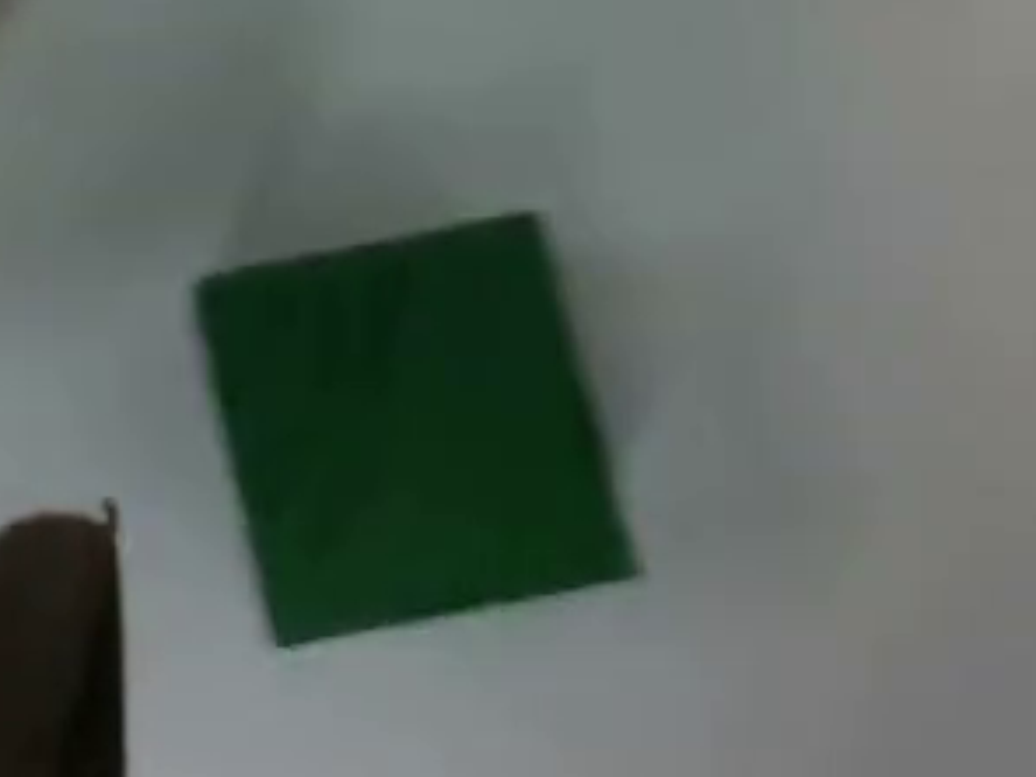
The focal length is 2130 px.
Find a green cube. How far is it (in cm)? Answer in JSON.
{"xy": [418, 456], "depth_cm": 27.6}
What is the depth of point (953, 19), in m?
0.339
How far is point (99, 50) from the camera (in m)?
0.339
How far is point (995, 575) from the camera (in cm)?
32.0
